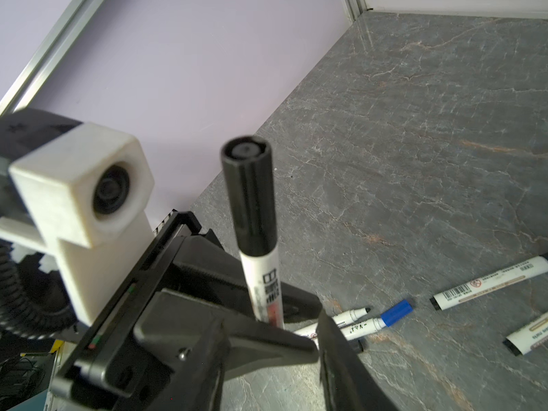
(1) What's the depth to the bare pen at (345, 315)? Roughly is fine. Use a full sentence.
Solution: In this image, the depth of the bare pen at (345, 315) is roughly 29 cm.
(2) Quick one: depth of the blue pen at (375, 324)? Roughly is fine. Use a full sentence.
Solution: The camera is separated from the blue pen at (375, 324) by 27 cm.
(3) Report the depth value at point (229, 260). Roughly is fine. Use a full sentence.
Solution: Point (229, 260) has a depth from the camera of 13 cm.
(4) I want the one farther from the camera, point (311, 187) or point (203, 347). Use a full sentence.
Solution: Between point (311, 187) and point (203, 347), the object deeper in the scene is point (311, 187).
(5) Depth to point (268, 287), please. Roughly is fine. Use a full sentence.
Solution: From the lens, point (268, 287) is about 9 cm away.
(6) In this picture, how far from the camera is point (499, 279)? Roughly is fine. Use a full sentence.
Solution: The z-distance from the camera to point (499, 279) is 23 cm.
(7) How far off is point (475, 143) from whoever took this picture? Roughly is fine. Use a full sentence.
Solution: Along the camera's viewing axis, point (475, 143) is 30 cm out.
